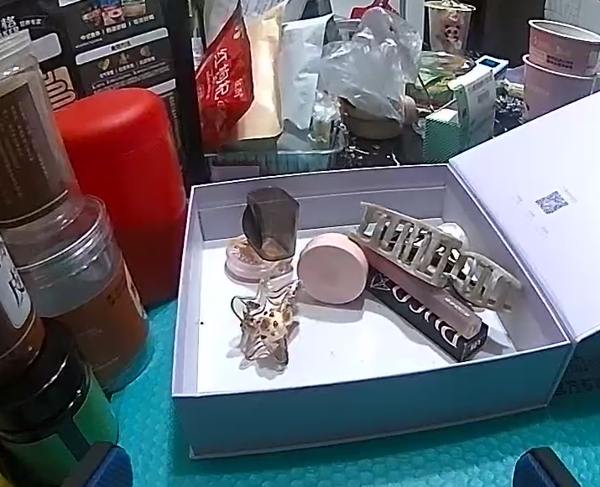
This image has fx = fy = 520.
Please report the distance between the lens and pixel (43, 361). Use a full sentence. In camera coordinates, pixel (43, 361) has a depth of 9.6 inches.
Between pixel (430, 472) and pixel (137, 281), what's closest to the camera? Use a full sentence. Checking pixel (430, 472) against pixel (137, 281), the one with less depth is pixel (430, 472).
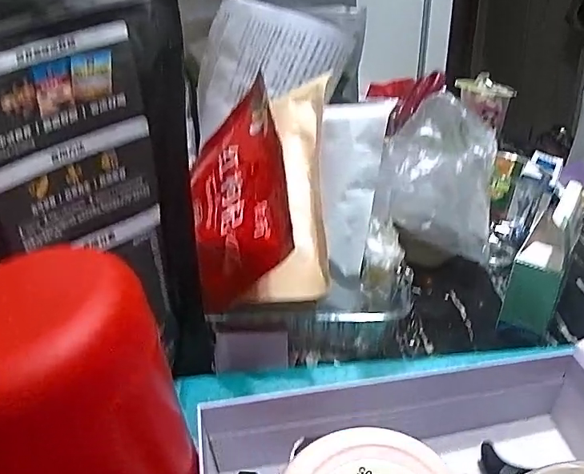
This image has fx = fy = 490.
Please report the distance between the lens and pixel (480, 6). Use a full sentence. In camera coordinates, pixel (480, 6) has a depth of 127.6 inches.
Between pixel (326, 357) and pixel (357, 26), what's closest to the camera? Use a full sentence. Checking pixel (326, 357) against pixel (357, 26), the one with less depth is pixel (326, 357).
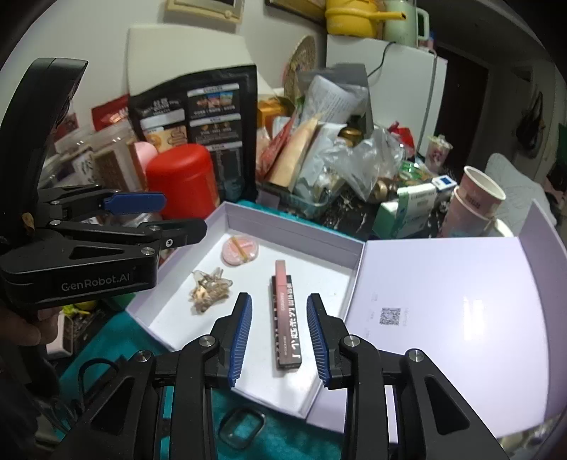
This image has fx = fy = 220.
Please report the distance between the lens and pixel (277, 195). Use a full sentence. In camera coordinates, pixel (277, 195) has a depth of 15.6 inches.
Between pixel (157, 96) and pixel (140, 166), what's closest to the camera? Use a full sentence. Checking pixel (157, 96) against pixel (140, 166), the one with less depth is pixel (140, 166).
